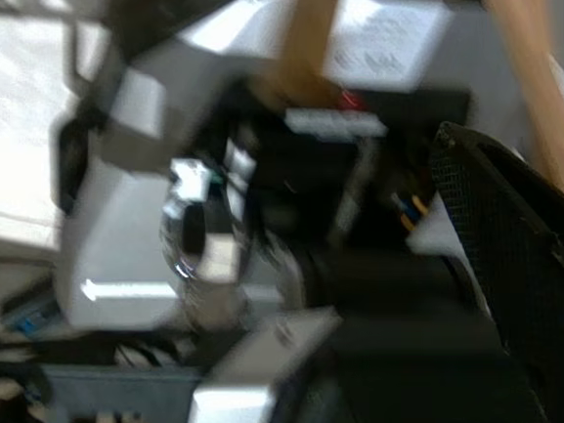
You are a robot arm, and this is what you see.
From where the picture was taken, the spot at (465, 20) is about 57.5 cm away.
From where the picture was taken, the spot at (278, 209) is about 79.7 cm away.
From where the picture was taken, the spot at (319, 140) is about 71.4 cm away.
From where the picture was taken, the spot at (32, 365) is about 38.7 cm away.
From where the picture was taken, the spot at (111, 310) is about 85.3 cm away.
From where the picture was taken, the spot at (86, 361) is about 39.7 cm away.
